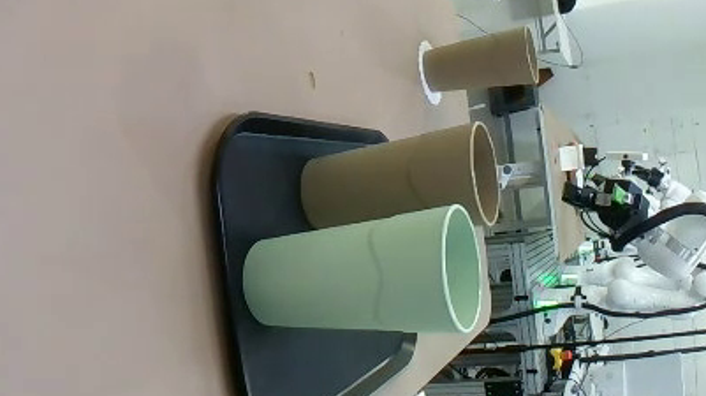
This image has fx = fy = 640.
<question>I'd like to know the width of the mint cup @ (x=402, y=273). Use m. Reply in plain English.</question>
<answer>The width across the mint cup @ (x=402, y=273) works out to 0.070 m.</answer>
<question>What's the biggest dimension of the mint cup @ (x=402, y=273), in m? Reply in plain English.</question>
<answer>Along its longest axis, the mint cup @ (x=402, y=273) measures 0.171 m.</answer>
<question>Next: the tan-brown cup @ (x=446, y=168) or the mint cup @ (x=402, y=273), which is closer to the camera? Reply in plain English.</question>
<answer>Of the tan-brown cup @ (x=446, y=168) and the mint cup @ (x=402, y=273), the one in front from the camera's view is the mint cup.</answer>
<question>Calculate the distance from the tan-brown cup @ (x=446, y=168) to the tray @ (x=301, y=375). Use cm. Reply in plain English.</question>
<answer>The distance of the tan-brown cup @ (x=446, y=168) from the tray @ (x=301, y=375) is about 21.4 cm.</answer>
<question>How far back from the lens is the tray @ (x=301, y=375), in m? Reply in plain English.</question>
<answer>The distance from the camera to the tray @ (x=301, y=375) is 0.518 m.</answer>
